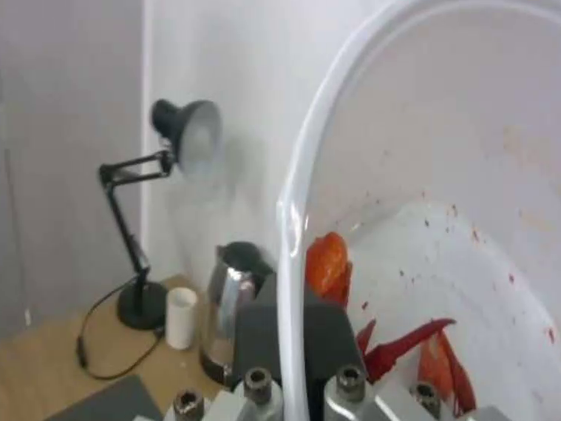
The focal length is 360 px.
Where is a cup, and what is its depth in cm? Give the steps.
Position in the image: (182, 300)
Edge pixels: (166, 317), (195, 319)
Size in pixels = √((195 − 166)² + (319 − 317)²) = 29 px
Actual size ≈ 6.8 cm
Distance = focal length × actual size ÷ size in pixels = 360 × 6.8 ÷ 29 = 84.4 cm
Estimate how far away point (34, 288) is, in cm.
122.9
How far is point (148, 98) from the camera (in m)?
1.112
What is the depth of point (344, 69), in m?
0.129
